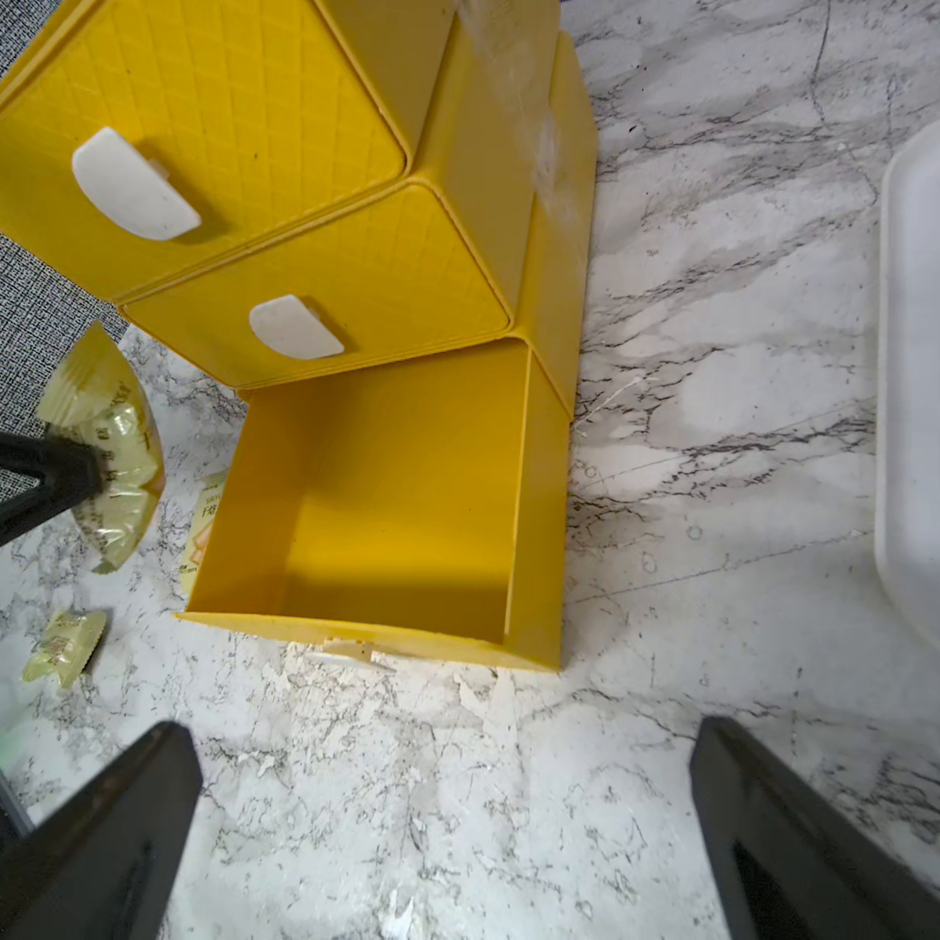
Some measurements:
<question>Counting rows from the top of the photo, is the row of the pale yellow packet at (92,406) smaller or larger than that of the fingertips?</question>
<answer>smaller</answer>
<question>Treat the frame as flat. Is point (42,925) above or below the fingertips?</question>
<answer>below</answer>
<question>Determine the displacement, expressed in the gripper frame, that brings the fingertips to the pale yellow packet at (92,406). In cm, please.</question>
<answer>12.7 left, 1.8 up and 11.4 forward</answer>
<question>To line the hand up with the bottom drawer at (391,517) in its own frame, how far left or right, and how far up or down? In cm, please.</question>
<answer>3.2 left and 8.1 down</answer>
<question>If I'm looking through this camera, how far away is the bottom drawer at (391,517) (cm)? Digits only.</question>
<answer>31.1</answer>
